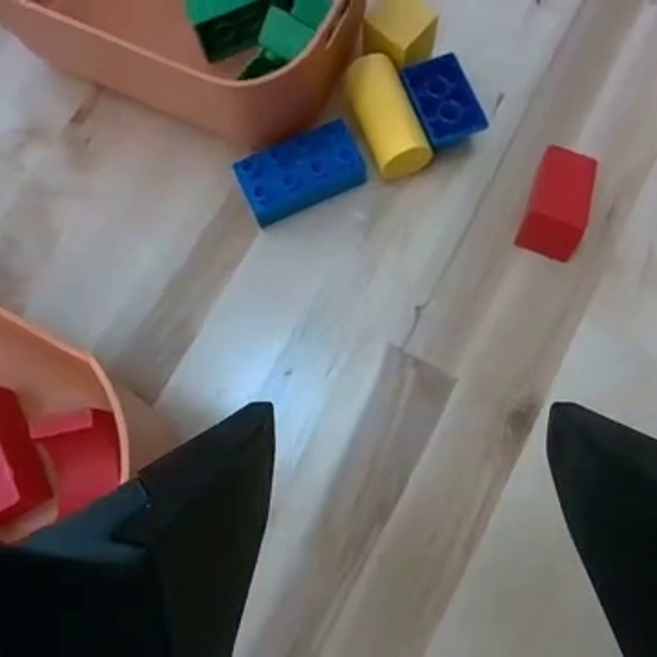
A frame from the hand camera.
- If you subtract the horizontal image position of the yellow cylinder at column 380, row 106 from that of the red block at column 555, row 221, measured from the left edge, is the result positive?
- Yes.
- To carry something from the yellow block at column 384, row 33 over to the red block at column 555, row 221, which direction in the camera image does the arm travel, right or left?
- Right.
- If the photo were read like a map with north at the top, which of the small blue block at column 307, row 166 or the yellow block at column 384, row 33 would be further north?
- The yellow block.
